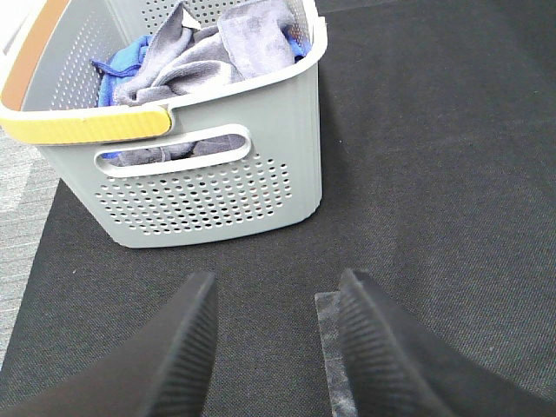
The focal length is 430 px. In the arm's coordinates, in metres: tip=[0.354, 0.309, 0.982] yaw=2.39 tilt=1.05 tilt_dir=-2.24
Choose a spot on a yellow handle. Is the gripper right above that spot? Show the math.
Yellow handle: pixel (88, 126)
Spot straight below the gripper: below the picture
Error right in the picture ≈ -0.135 m
Error up in the picture ≈ 0.164 m
Picture right, in the arm's axes = (cos(yaw), sin(yaw)) = (cos(2.39), sin(2.39)) = (-0.731, 0.683)
Picture up, in the arm's axes = (-sin(yaw), cos(yaw)) = (-0.683, -0.731)
Move = error right × picture right + error up × picture up = -0.135 × (-0.731, 0.683) + 0.164 × (-0.683, -0.731) = (-0.013, -0.212) m
Target = tip + move = (0.354, 0.309) + (-0.013, -0.212) = (0.341, 0.097) m
Distance to move = √((-0.013)² + (-0.212)²) = 0.212 m
Lined up (within 0.02 m)? 0.212 ≥ 0.02, so no
